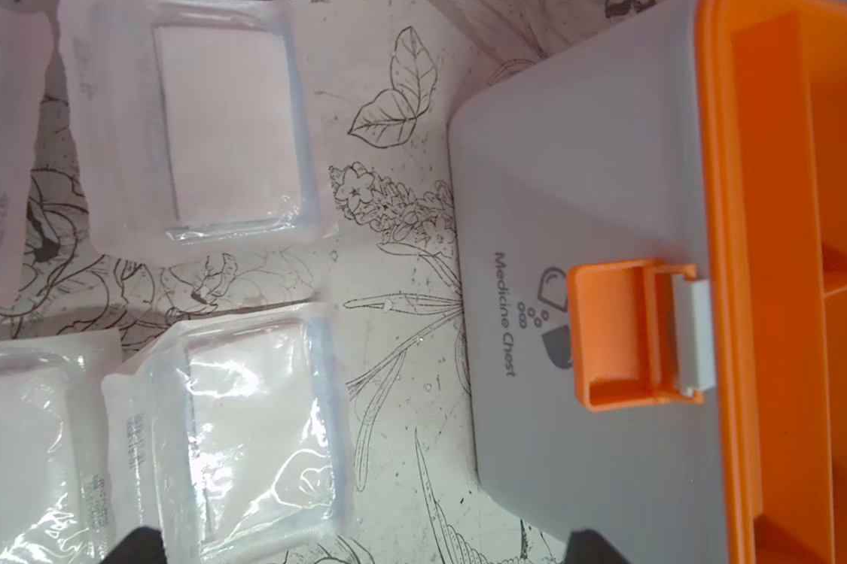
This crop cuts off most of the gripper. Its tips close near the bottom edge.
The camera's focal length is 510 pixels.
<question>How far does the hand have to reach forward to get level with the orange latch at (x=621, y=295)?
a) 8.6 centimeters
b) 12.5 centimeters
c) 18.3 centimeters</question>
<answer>a</answer>
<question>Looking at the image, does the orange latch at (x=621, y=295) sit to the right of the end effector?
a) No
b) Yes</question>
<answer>b</answer>
